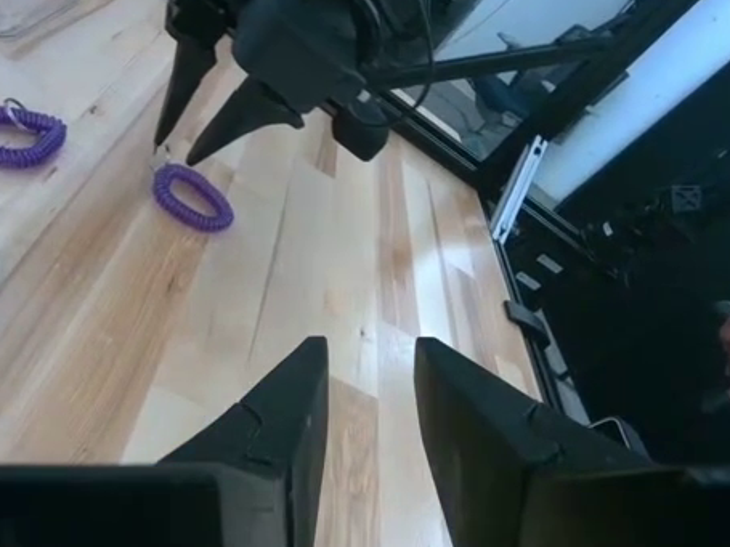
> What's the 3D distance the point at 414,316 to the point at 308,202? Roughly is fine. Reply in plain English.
About 128 millimeters, straight-line.
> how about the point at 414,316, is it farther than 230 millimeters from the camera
Yes.
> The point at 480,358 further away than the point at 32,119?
Yes.
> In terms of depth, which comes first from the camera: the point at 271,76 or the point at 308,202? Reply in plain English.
The nearer one is the point at 271,76.
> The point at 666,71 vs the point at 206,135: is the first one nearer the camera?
No.
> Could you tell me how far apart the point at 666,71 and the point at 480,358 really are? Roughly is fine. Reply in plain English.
It's about 3329 millimeters.
